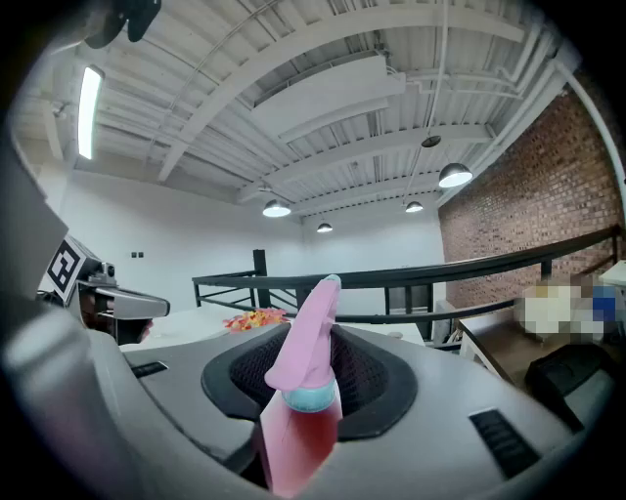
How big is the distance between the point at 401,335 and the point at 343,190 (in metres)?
4.090

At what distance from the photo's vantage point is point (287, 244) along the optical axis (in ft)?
16.019

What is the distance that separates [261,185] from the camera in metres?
2.444

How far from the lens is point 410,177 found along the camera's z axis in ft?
10.803

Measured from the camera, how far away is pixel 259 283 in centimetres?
94.9

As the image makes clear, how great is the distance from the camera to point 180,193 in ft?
7.251

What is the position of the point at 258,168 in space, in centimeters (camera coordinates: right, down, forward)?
(-111.5, -162.5, 268.0)

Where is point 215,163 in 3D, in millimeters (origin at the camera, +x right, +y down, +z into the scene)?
(-1831, -1589, 2238)

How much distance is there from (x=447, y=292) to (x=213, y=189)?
746.2cm

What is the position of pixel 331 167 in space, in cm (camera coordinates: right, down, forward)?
(31.5, -147.7, 248.1)

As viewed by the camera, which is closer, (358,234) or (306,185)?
(306,185)

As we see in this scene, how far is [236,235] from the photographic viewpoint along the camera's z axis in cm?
330.4

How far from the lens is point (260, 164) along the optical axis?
8.422 ft

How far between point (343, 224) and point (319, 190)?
1822 millimetres

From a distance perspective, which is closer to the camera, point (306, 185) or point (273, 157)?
point (273, 157)

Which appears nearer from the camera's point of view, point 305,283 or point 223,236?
point 305,283

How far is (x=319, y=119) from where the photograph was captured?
1434mm

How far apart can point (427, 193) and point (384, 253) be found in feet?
8.657

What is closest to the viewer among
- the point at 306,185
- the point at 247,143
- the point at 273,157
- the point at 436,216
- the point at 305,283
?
the point at 305,283

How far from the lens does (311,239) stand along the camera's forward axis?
575.7 centimetres

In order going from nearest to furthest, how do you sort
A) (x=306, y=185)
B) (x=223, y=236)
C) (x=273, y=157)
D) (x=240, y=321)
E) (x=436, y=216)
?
(x=240, y=321)
(x=273, y=157)
(x=223, y=236)
(x=306, y=185)
(x=436, y=216)

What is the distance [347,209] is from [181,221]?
16.202 feet

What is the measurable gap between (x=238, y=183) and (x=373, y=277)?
3.574 metres
